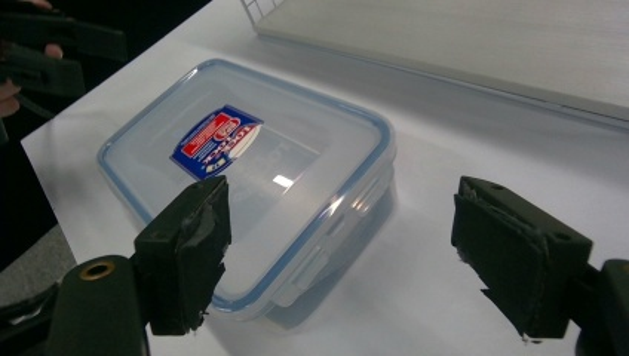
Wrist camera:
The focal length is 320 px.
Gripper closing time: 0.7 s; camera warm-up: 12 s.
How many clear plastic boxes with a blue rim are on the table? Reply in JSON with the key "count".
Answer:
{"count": 1}
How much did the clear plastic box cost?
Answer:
I can't tell the price from the photo.
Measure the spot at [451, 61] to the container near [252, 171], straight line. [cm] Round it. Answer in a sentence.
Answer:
Measured in 3D, the distance from the spot at [451, 61] to the container near [252, 171] is 20 cm.
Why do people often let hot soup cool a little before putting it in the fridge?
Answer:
Very hot soup can warm up the fridge and the other food inside it.
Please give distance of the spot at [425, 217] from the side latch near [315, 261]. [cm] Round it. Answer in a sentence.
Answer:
A string stretched from the spot at [425, 217] to the side latch near [315, 261] would measure 9 cm.
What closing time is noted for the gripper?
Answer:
0.7 s
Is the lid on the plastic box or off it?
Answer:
The lid is on the box.
